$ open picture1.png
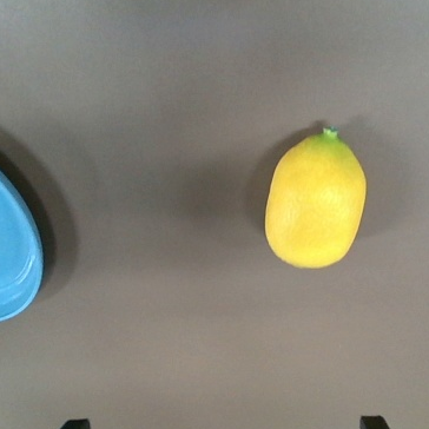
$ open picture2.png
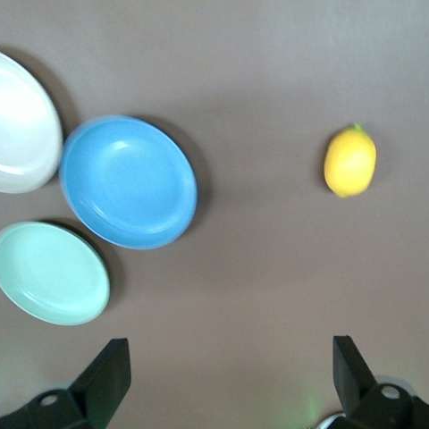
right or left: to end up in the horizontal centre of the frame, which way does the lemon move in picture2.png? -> left
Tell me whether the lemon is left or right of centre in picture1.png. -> right
